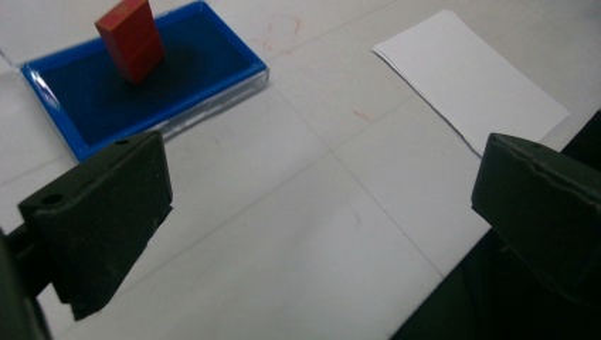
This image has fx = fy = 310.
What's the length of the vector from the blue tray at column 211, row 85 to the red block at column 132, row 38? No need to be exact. ~5 centimetres.
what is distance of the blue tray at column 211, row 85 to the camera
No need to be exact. ~21 centimetres.
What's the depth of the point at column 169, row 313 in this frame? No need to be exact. ~16 centimetres.
